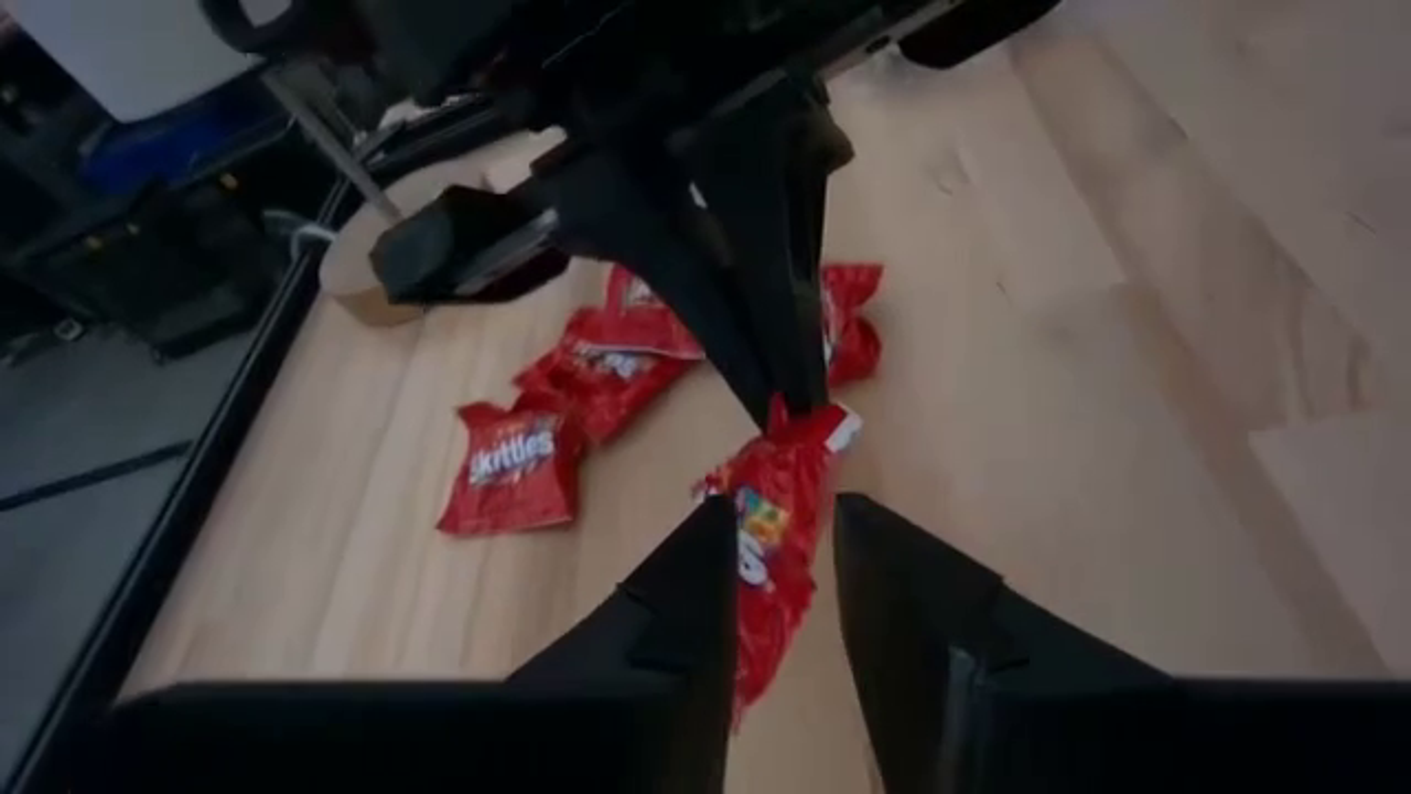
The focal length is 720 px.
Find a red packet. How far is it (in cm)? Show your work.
Position in the image: (516, 481)
Endpoints: (505, 529), (519, 400)
Size in pixels = sqrt((519 - 505)**2 + (529 - 400)**2) = 130 px
True size ~ 6.3 cm
Distance = focal length * true size / size in pixels = 720 * 6.3 / 130 = 34.9 cm
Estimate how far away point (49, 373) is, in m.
3.077
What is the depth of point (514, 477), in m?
0.338
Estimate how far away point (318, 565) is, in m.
0.372
